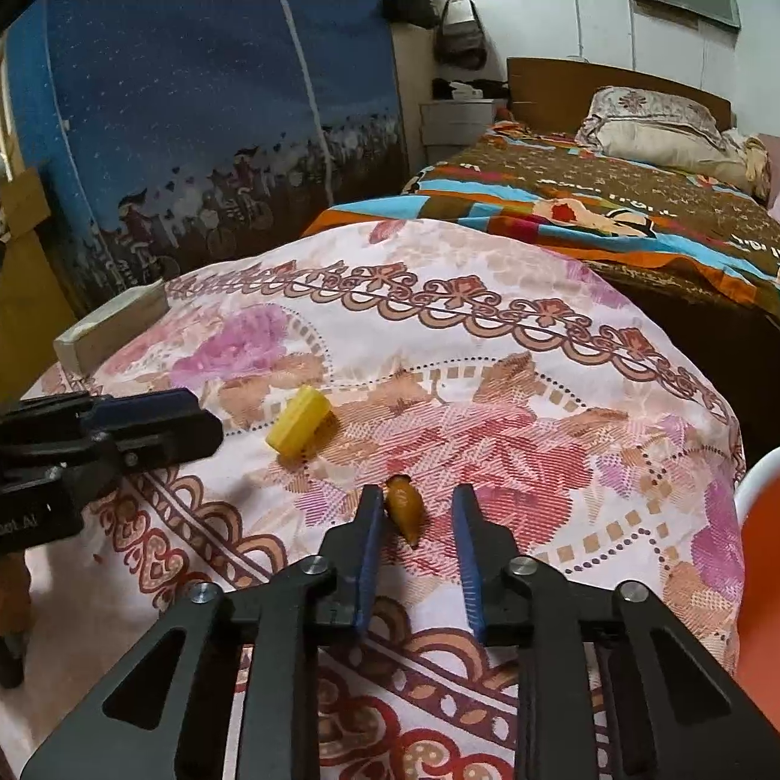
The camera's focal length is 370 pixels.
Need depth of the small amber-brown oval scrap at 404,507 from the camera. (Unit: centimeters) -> 12
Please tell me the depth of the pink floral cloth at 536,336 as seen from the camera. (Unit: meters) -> 0.17
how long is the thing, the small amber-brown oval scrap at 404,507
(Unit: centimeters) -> 2
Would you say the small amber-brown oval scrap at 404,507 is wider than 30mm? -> no
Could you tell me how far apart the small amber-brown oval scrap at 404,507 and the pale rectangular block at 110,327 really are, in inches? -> 13
